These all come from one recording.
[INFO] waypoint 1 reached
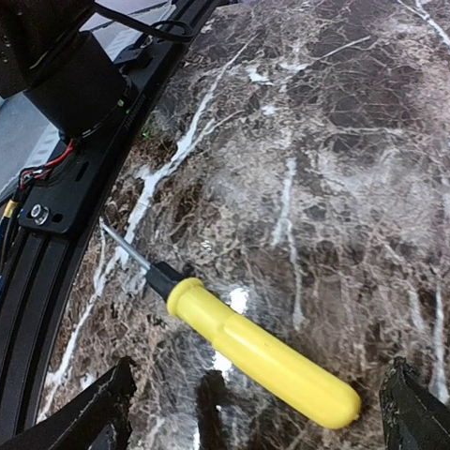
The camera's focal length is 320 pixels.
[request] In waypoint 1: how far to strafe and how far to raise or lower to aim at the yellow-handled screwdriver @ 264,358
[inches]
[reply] right 0.1 and up 0.1
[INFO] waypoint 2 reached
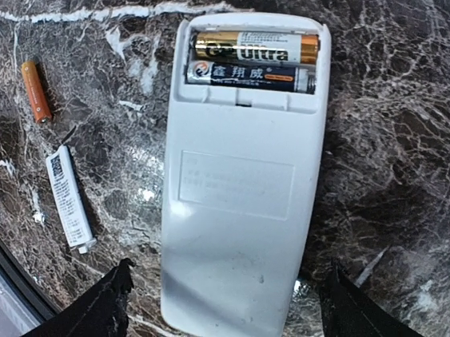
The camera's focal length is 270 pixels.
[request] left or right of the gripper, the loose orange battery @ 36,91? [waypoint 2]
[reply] left
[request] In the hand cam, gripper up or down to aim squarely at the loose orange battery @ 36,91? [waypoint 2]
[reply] up
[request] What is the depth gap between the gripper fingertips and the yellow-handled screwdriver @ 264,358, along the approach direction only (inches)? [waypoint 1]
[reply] 0.4
